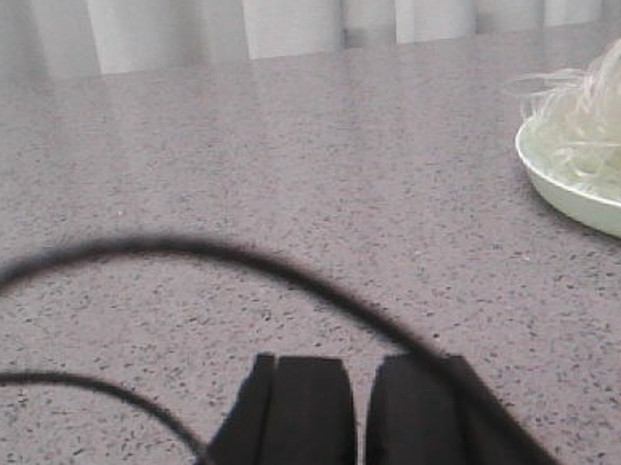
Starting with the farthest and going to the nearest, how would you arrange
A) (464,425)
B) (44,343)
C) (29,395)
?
(44,343) > (29,395) > (464,425)

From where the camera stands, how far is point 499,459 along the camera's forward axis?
0.283 ft

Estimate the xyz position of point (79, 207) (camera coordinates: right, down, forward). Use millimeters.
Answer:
(-120, -13, 422)

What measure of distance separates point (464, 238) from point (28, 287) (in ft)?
0.613

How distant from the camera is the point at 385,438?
98mm

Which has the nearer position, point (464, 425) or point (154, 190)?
point (464, 425)

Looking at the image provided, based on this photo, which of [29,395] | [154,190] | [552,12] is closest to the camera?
[29,395]

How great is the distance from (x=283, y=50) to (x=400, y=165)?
0.310 m

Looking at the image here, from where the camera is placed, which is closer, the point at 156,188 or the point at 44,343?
the point at 44,343

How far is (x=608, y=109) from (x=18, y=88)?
0.526 metres

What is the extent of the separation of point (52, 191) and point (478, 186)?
0.775ft

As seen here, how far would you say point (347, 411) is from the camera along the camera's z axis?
0.332 feet

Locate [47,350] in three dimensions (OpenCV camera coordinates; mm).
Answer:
(-95, 43, 295)

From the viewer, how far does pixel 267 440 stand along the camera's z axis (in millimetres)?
93

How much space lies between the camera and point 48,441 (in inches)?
9.70

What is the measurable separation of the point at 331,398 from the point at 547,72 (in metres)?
0.485

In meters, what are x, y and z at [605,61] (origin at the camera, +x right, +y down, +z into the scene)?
(0.128, -0.074, 0.335)

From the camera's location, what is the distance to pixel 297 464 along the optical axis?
8.9 cm

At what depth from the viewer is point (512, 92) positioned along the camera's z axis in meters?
0.511

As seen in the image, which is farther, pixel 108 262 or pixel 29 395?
pixel 108 262

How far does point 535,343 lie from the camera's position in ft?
0.837

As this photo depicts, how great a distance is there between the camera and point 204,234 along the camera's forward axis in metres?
0.370

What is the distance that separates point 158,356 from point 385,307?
0.273 ft
